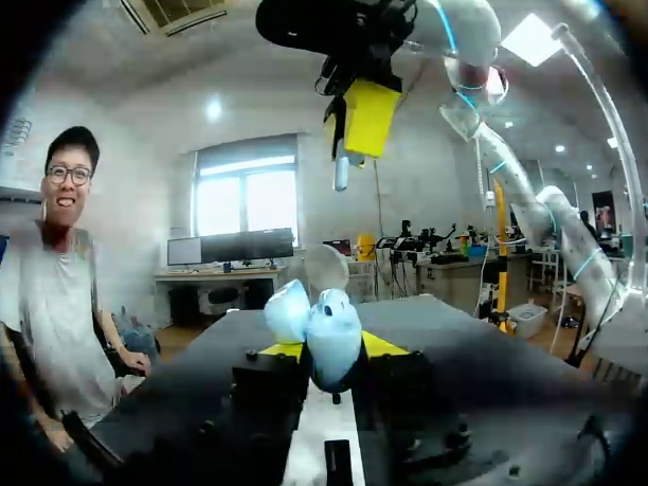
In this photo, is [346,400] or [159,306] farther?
[159,306]

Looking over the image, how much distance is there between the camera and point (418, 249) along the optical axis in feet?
5.653

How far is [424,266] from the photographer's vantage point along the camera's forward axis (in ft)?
5.227

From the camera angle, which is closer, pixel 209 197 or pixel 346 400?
pixel 346 400

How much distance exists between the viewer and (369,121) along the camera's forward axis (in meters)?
0.096

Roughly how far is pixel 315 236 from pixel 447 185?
1.949 metres

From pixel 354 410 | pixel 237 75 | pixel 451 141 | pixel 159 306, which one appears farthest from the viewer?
pixel 451 141

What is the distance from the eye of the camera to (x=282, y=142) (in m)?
2.779

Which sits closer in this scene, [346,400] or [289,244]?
[346,400]

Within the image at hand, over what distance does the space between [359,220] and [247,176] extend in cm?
163.7

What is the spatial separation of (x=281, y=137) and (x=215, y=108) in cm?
102.3

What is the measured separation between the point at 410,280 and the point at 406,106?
2.330 meters

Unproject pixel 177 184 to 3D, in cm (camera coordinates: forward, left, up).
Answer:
(273.1, 219.7, 88.1)

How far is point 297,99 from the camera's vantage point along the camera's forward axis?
2179 mm

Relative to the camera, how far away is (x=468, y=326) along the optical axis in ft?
1.267

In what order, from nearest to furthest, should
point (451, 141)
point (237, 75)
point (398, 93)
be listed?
point (398, 93) < point (237, 75) < point (451, 141)

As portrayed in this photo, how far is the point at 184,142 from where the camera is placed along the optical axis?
96.39 inches

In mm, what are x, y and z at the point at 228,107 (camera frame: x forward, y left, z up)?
(2064, 1122, 1573)

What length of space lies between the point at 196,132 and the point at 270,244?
6.048 ft

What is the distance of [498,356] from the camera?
0.241m

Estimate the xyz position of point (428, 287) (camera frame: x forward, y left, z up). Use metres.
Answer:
(1.577, -0.810, -0.344)

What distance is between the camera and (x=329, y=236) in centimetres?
277.4

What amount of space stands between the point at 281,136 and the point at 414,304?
2.856 meters
